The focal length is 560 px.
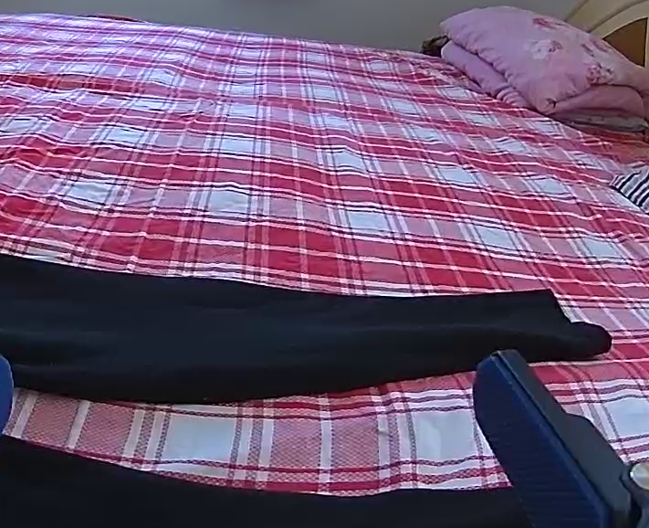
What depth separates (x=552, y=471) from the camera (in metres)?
0.088

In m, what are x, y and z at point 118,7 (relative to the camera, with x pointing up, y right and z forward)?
(1.137, -0.906, 2.190)

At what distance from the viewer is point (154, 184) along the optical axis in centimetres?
64.3

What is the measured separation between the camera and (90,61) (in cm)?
102.7

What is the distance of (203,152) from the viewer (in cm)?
74.4

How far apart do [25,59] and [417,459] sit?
1085 millimetres

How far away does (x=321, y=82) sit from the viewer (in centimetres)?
114.5

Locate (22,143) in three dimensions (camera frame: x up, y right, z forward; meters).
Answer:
(0.155, -0.404, 0.661)

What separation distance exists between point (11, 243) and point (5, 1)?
230.9 cm

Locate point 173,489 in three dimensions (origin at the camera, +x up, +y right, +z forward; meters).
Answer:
(-0.140, -0.086, 0.315)

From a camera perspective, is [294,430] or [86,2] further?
[86,2]

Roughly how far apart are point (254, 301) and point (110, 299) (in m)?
0.125

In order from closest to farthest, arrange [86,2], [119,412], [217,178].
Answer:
[119,412], [217,178], [86,2]

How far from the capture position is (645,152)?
1140 mm

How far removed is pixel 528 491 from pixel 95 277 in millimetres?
448

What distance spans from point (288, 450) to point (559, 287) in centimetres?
39.2

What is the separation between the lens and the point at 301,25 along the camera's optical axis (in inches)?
90.26

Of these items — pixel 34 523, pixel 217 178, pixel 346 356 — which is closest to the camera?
pixel 34 523

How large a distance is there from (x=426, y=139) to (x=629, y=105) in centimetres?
68.5

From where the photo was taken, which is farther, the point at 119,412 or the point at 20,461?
the point at 119,412

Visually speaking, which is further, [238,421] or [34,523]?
[238,421]

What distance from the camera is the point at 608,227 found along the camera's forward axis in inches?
29.91

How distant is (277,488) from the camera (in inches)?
13.18
